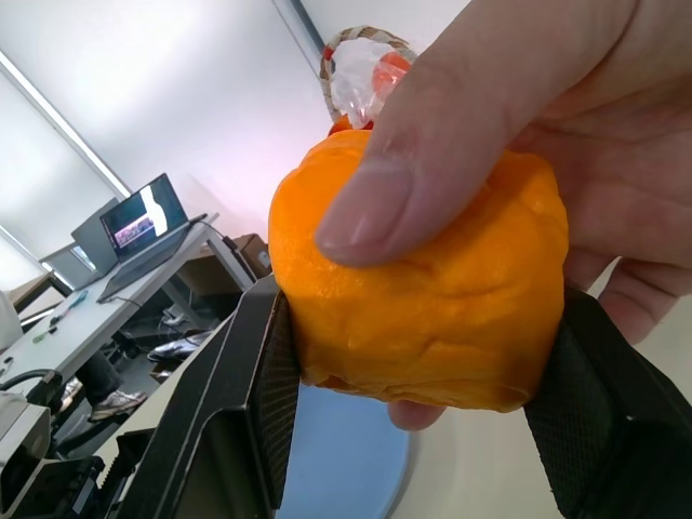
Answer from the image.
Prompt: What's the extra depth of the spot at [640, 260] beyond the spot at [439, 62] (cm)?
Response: about 5.6 cm

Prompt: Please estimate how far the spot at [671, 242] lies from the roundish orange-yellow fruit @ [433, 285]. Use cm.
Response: about 8.5 cm

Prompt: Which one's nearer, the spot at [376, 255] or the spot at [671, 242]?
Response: the spot at [376, 255]

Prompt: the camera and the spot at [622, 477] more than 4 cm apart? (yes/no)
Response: yes

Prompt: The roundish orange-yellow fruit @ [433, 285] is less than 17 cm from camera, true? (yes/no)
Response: yes

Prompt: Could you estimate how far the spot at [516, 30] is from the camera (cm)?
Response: about 6.9 cm

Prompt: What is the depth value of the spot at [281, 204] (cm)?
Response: about 8.0 cm

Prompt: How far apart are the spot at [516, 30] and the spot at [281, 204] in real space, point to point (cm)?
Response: about 4.9 cm

